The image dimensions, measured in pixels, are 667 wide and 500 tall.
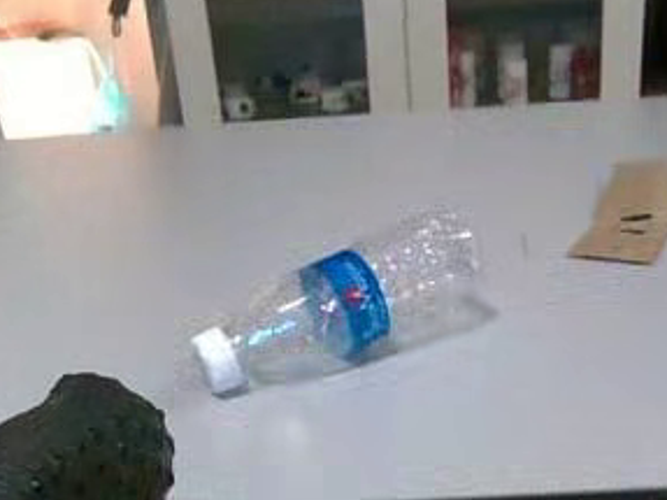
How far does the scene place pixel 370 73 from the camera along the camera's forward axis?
1.351 metres

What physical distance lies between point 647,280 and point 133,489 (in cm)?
48.3

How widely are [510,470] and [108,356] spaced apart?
0.228 metres

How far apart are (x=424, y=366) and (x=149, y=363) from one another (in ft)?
0.466

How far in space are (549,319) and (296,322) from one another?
0.141 metres

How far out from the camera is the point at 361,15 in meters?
1.332

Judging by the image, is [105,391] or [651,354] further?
[651,354]

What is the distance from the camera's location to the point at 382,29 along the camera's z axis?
1.333 m

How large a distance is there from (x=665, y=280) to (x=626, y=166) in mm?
206

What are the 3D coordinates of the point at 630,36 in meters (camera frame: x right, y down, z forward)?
(0.417, -0.299, 1.318)

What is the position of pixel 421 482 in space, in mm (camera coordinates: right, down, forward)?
(36, 95, 373)

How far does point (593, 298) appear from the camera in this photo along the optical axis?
514 mm

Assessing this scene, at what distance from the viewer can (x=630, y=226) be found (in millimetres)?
608

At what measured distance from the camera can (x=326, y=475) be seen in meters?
0.383

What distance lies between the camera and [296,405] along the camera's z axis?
17.17 inches

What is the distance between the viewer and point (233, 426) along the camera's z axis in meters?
0.423

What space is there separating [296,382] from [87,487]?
1.231ft

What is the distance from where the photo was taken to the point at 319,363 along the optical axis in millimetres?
456

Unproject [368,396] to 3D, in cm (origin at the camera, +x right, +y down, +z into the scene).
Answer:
(1.6, 7.0, 43.7)
